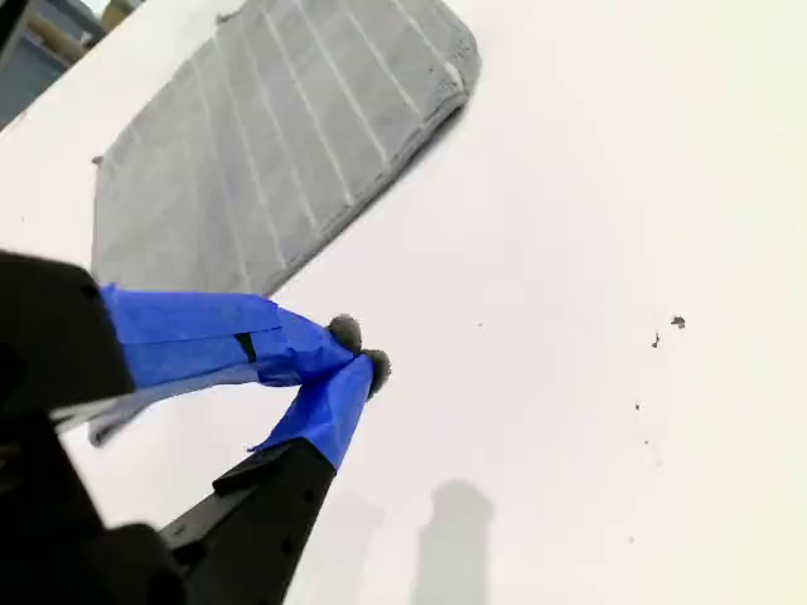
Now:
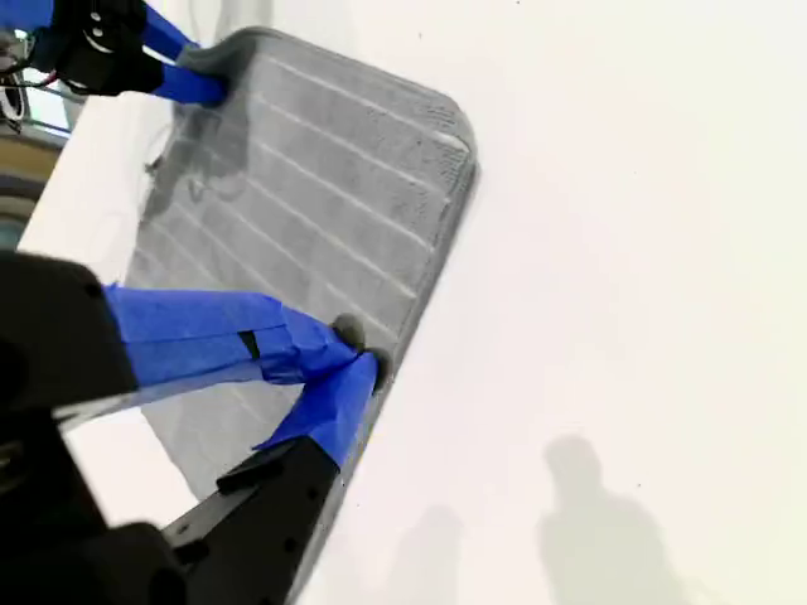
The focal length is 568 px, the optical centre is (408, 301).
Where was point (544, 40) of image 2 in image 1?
out of view
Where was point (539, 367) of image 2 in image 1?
[449, 214]
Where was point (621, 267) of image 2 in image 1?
[557, 137]
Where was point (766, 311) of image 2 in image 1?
[662, 188]
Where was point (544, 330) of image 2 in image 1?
[468, 183]
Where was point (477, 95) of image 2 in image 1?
out of view
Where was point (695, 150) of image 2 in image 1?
[665, 46]
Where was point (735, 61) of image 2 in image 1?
out of view
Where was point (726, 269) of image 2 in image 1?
[645, 148]
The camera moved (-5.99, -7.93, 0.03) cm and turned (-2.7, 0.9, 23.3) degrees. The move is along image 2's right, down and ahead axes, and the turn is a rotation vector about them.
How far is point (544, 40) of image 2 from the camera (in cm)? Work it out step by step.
In image 1: out of view, so can't triangulate
Estimated depth: about 25.7 cm
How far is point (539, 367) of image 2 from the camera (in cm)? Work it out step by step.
In image 1: (449, 214)
Lens distortion: small
Without the rotation = (449, 214) rotated by (2.7, -0.9, -23.3) degrees = (397, 180)
Parallax in y = 180 - 367 = -187 px
Pixels from centre = 180 - 301 = -121 px
Depth = (focal length * move down - pixels from centre * move ahead) / parallax = (568 * (-7.93) - (-121) * 0.03) / (-187) = (-4504.24 - (-3.63)) / (-187) = -4500.61 / (-187) = 24.1 cm
